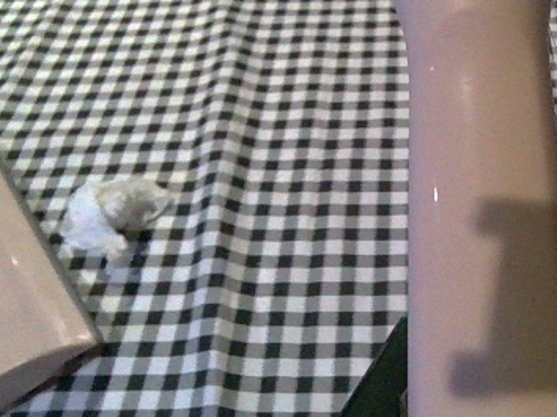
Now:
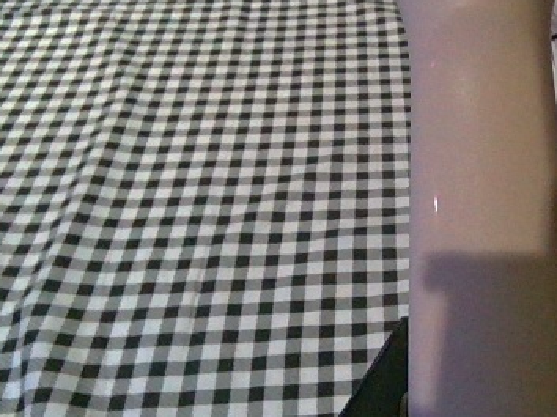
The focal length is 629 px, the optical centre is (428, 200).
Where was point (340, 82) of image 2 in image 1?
hidden
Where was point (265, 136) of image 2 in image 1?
[366, 60]
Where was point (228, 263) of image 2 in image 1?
[341, 188]
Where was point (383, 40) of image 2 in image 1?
out of view
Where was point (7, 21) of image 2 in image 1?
out of view
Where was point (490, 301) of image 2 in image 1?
moved
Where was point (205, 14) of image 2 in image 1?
out of view
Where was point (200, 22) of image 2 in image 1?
out of view
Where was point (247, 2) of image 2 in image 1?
out of view
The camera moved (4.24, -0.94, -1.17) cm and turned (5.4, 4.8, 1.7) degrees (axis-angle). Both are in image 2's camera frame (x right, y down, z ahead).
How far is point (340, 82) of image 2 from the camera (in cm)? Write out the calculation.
In image 1: hidden, so can't triangulate
Estimated depth ≈ 58.5 cm
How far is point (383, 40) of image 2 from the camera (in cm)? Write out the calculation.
In image 1: out of view, so can't triangulate
Estimated depth ≈ 63.6 cm
